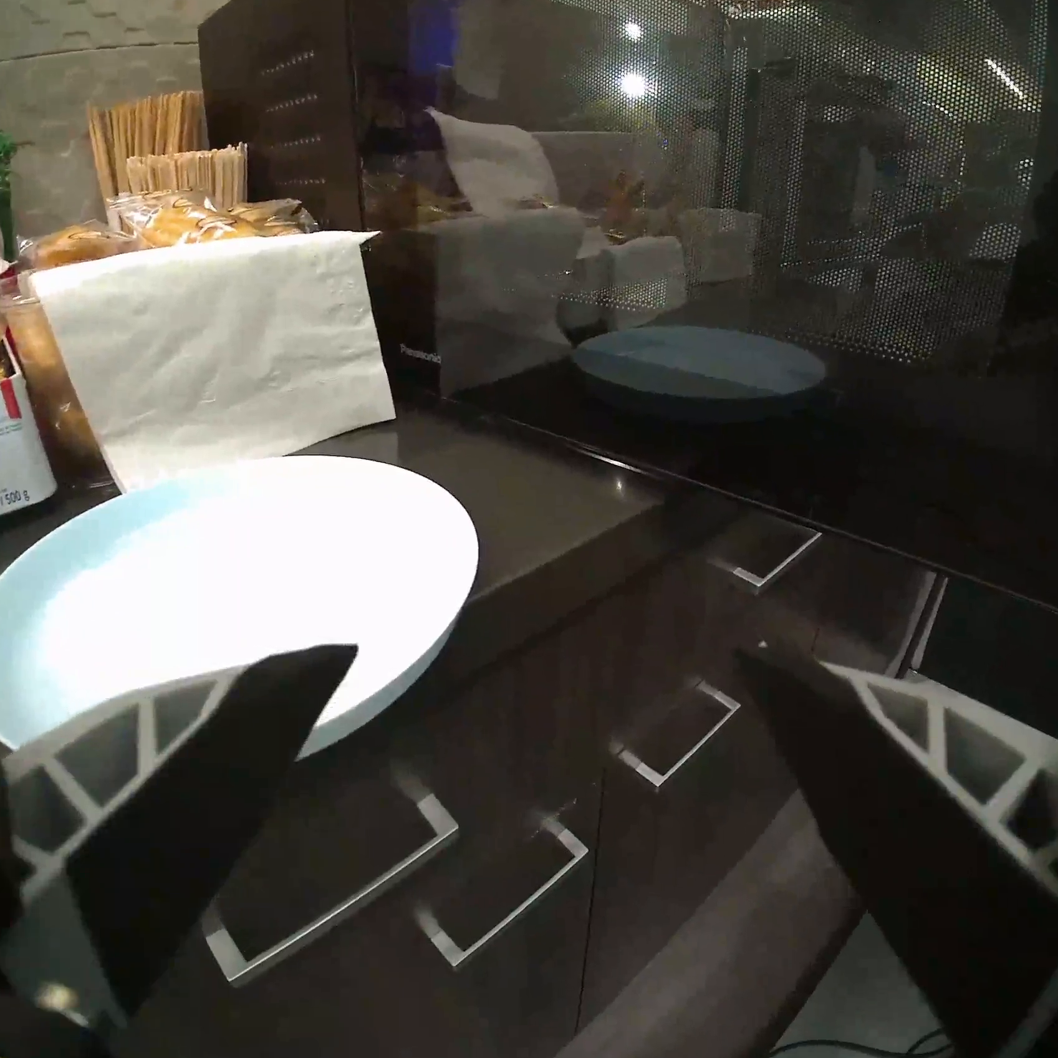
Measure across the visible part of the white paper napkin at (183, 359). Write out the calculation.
Physical span ≈ 16.1 cm
Opposite edges: (72, 382), (373, 322)
Apparent span = √((373 - 72)² + (382 - 322)²) = 307 px
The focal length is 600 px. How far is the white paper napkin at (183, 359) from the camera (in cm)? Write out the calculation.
Distance from the camera = focal length × physical span / apparent span = 600 × 16.1 / 307 = 31.5 cm
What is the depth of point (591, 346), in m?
0.301
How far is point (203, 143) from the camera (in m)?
0.536
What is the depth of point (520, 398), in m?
0.347
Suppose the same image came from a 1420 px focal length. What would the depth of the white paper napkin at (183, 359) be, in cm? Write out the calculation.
Distance from the camera = focal length × physical span / apparent span = 1420 × 16.1 / 307 = 74.5 cm
